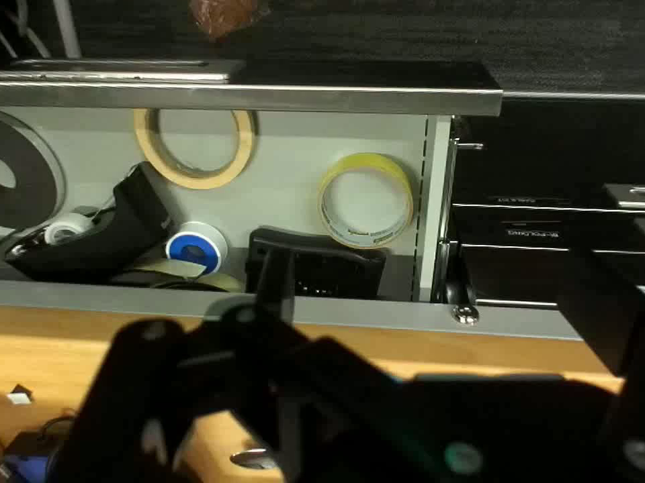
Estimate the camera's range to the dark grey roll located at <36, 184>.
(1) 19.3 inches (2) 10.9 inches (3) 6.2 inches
1
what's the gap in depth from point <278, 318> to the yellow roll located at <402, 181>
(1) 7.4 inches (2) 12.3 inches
2
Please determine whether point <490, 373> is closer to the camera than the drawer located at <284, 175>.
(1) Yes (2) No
1
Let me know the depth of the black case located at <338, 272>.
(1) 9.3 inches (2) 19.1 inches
2
